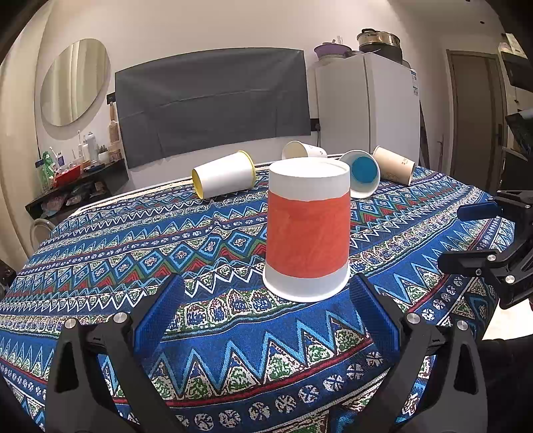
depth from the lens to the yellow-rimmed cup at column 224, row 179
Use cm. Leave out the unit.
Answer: 31.4
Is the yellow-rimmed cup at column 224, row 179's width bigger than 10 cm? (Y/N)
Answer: N.
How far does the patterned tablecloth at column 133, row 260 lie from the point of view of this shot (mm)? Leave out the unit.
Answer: 197
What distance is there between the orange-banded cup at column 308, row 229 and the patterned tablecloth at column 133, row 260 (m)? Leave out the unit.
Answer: 0.199
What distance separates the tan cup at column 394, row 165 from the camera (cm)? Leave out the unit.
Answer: 33.3
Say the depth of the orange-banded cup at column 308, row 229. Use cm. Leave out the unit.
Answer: 11.9
